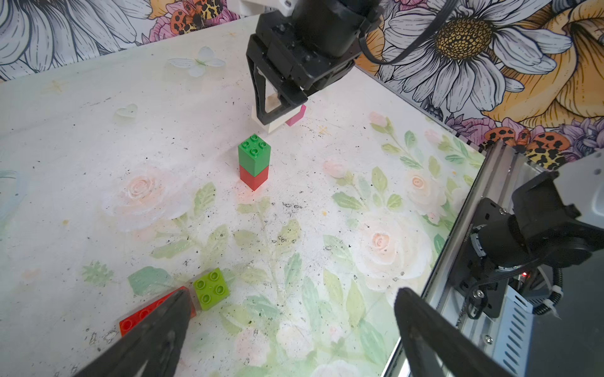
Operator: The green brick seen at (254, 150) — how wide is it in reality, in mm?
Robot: I'd estimate 47 millimetres.
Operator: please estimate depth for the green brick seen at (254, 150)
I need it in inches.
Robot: The camera is 11 inches from the green brick seen at (254, 150).
